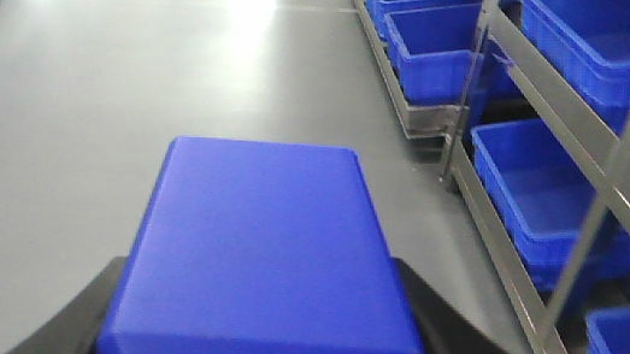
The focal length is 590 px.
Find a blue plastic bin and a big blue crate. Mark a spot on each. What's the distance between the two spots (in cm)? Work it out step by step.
Blue plastic bin: at (258, 340), depth ≈ 8.5 cm
Big blue crate: at (540, 190), depth ≈ 149.5 cm
Offset in the image plane ≈ 70.1 cm
Depth offset = 149.5 - 8.5 = 141.0 cm
Distance = √(offset in the image plane² + depth offset²) = √(70.1² + 141.0²) = 157.5 cm
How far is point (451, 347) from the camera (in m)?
0.086
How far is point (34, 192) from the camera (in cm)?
173.4
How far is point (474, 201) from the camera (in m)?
1.580
